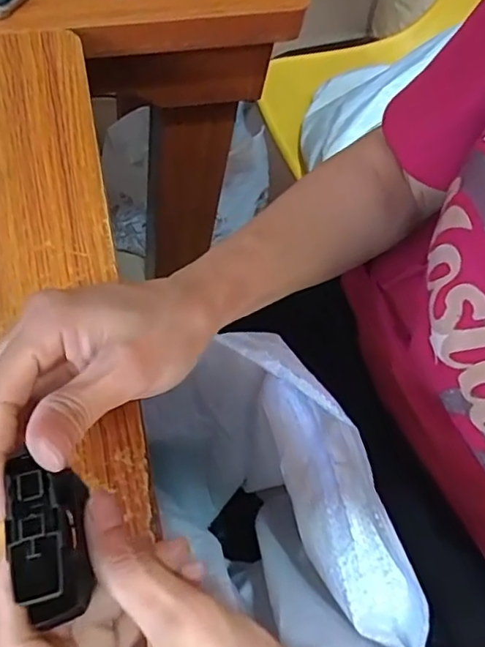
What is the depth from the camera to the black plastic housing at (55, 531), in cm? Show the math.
Edge pixels: (27, 452), (41, 631)
Real span across the line of sight ≈ 6.0 cm
Apparent span = √((41 - 27)² + (631 - 452)²) = 180 px
Focal length ≈ 560 px
Depth = focal length × real span / apparent span = 560 × 6.0 / 180 = 18.7 cm
